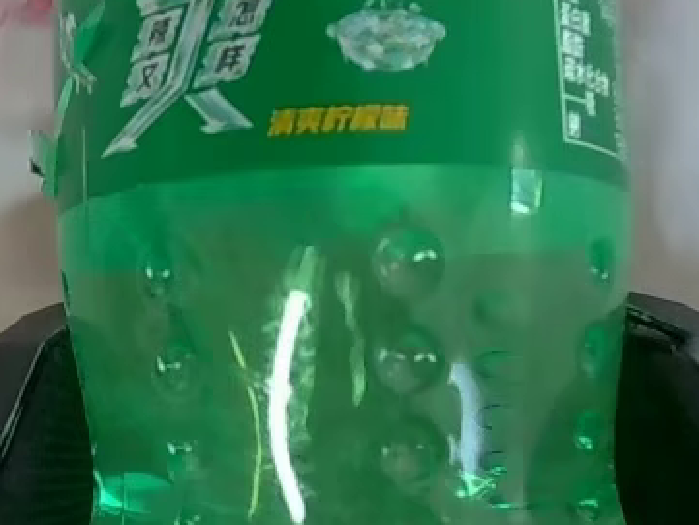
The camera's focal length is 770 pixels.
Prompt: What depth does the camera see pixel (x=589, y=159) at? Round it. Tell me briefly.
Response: I'd say 8 cm.

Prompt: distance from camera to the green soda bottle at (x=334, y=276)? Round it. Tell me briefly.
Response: Maybe 7 cm.

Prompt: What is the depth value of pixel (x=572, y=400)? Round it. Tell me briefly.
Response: Somewhere near 8 cm.

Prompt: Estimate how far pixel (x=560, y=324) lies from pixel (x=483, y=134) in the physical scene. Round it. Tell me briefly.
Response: 2 cm or so.

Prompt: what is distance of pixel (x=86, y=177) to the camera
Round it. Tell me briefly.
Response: The depth is 7 cm.

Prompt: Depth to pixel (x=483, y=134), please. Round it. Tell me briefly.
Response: 7 cm from the camera.

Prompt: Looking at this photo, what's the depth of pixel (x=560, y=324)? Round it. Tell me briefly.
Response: About 8 cm.

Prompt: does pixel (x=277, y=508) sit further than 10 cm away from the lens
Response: nope

